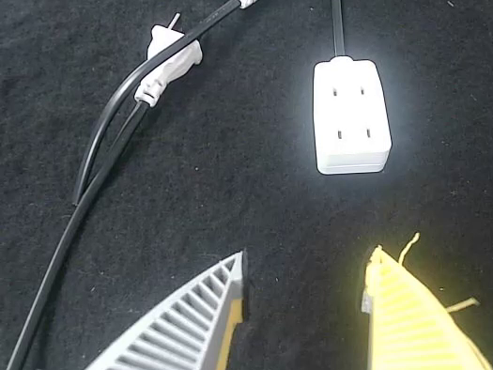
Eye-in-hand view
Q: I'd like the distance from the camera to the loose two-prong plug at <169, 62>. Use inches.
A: ~7.7 inches
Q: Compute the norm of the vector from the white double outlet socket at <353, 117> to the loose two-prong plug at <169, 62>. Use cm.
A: ~8.8 centimeters
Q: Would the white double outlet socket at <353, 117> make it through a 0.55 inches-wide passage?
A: No
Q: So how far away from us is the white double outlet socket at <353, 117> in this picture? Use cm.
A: ~17.6 centimeters
